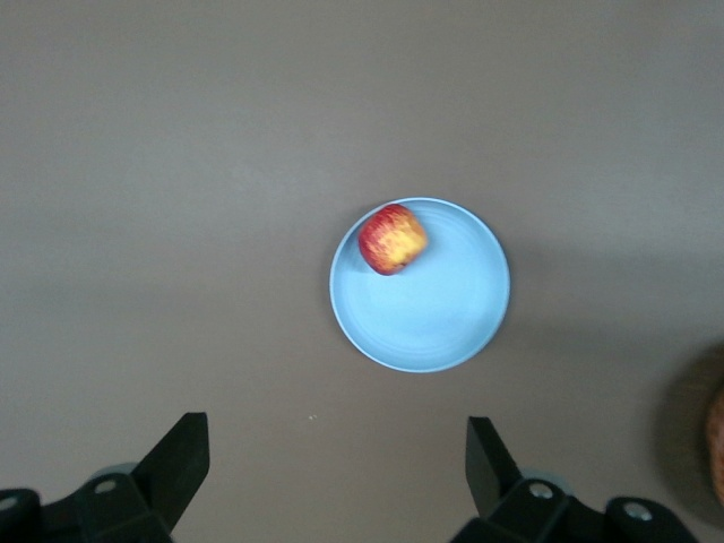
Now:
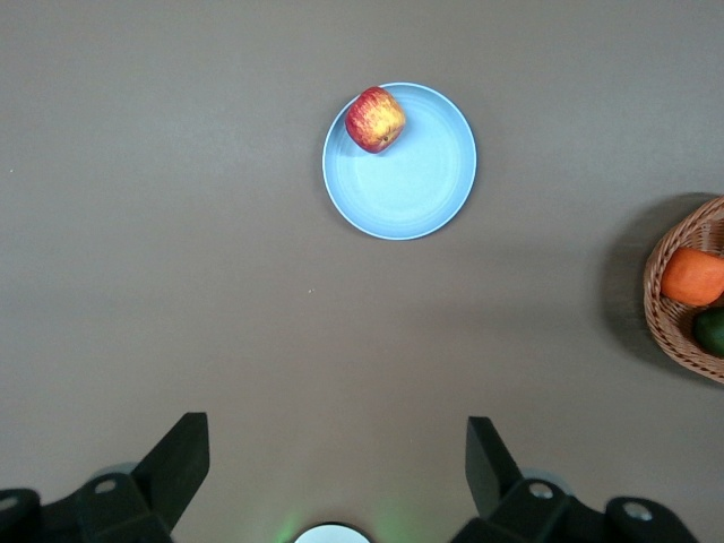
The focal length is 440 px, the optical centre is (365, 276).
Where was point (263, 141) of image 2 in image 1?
[265, 252]
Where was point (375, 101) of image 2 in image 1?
[392, 224]
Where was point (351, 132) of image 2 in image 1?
[364, 255]
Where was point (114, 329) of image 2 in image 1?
[91, 447]
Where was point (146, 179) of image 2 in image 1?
[135, 286]
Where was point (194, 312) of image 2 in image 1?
hidden
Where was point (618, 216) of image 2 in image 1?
[675, 352]
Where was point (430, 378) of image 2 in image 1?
[447, 525]
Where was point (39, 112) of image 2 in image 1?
[26, 211]
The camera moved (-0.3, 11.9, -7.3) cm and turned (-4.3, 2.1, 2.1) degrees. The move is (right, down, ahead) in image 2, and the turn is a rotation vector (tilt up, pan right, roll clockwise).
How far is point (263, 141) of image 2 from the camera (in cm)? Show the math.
Match in image 1: (265, 252)
Lens distortion: small
With the camera's turn undone = (265, 252) rotated by (4.3, -2.1, -2.1) degrees = (246, 222)
Shift in y = 222 - 141 = 81 px
Pixels from centre = 222 - 276 = -54 px
Depth = (focal length * move down - pixels from centre * move ahead) / shift = (440 * 11.9 - (-54) * (-7.3)) / 81 = (5236 - 394.2) / 81 = 4841.8 / 81 = 59.8 cm
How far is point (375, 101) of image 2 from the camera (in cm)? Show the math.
Match in image 1: (392, 224)
Lens distortion: small
With the camera's turn undone = (392, 224) rotated by (4.3, -2.1, -2.1) degrees = (374, 190)
Shift in y = 190 - 101 = 89 px
Pixels from centre = 190 - 276 = -86 px
Depth = (focal length * move down - pixels from centre * move ahead) / shift = (440 * 11.9 - (-86) * (-7.3)) / 89 = (5236 - 627.8) / 89 = 4608.2 / 89 = 51.8 cm
